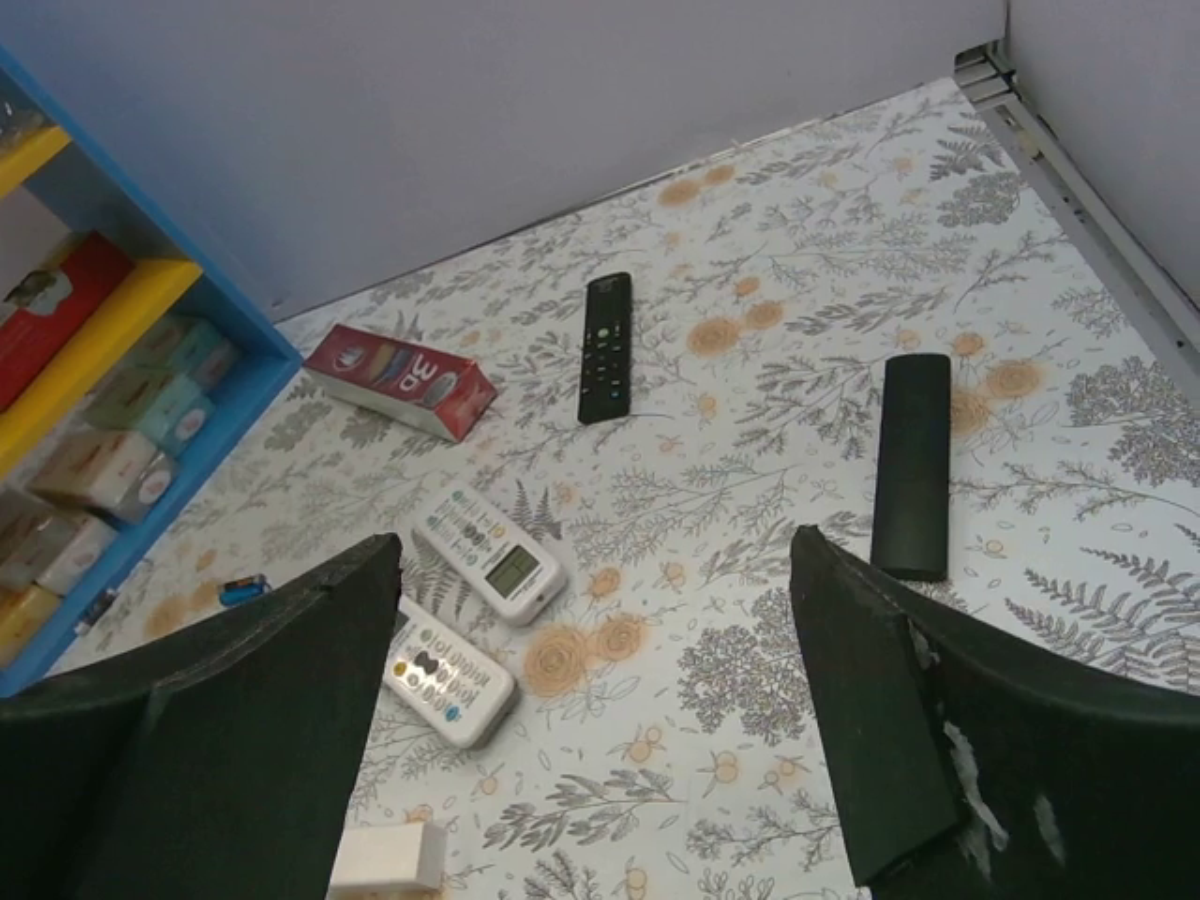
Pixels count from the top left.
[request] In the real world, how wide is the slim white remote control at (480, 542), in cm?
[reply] about 4.8cm
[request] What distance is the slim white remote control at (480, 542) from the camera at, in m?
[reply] about 0.489m
